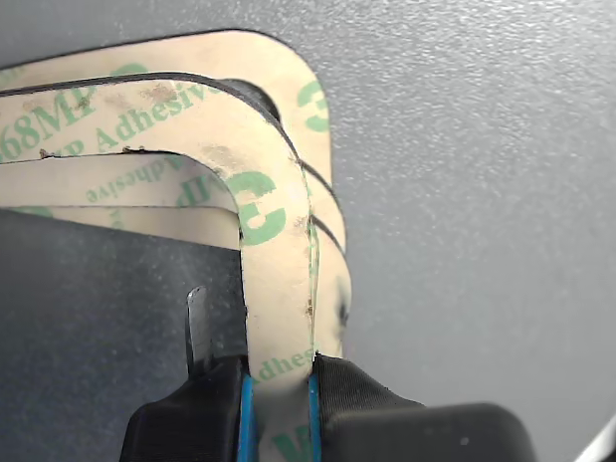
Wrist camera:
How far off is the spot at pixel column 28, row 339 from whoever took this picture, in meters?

0.176 m

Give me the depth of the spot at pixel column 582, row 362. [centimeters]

19.7 cm

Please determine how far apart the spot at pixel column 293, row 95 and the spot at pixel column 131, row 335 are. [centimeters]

7.9 cm

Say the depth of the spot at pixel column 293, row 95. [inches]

5.9 in

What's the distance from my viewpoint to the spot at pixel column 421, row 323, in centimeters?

18.4 cm

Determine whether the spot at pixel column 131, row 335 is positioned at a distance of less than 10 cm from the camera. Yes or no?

no

